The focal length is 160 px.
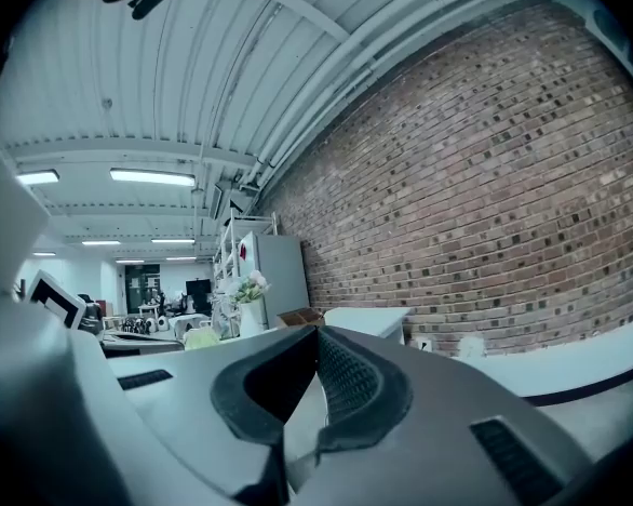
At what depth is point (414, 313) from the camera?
0.955 metres

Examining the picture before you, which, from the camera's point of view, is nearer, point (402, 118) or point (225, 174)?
point (402, 118)

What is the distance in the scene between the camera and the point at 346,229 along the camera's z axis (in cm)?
138.4

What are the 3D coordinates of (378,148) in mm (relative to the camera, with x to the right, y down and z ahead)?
(479, -799, 1082)

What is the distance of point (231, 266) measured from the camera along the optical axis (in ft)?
7.868

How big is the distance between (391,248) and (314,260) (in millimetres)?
854

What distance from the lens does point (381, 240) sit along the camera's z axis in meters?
1.133

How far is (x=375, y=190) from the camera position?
3.758ft

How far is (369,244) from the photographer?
1213 mm

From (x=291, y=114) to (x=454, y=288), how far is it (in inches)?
75.18

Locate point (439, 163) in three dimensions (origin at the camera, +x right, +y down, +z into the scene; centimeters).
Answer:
(74.6, -53.5, 77.8)

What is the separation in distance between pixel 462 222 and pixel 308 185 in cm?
152.0

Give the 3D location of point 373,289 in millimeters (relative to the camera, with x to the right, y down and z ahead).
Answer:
(431, 277, 1199)

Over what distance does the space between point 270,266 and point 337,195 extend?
920 mm

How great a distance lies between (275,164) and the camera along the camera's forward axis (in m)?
1.950

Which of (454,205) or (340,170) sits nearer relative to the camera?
(454,205)

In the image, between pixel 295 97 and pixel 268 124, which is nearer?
pixel 295 97

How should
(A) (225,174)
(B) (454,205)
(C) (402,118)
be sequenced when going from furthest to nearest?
(A) (225,174) → (C) (402,118) → (B) (454,205)

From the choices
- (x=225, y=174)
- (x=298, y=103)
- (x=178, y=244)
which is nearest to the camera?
(x=298, y=103)

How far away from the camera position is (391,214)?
1062 millimetres

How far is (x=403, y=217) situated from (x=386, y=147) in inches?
21.91

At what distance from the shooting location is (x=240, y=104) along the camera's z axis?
1.347m

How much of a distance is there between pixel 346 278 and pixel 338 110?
5.473ft
